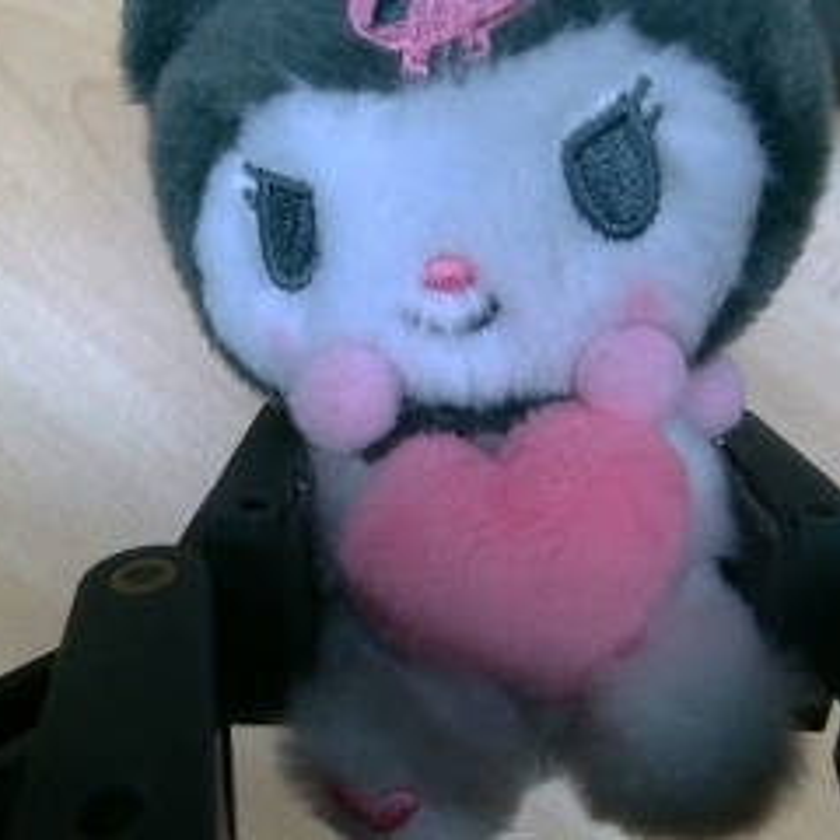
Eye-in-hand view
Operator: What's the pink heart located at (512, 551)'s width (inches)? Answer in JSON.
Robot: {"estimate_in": 1.2}
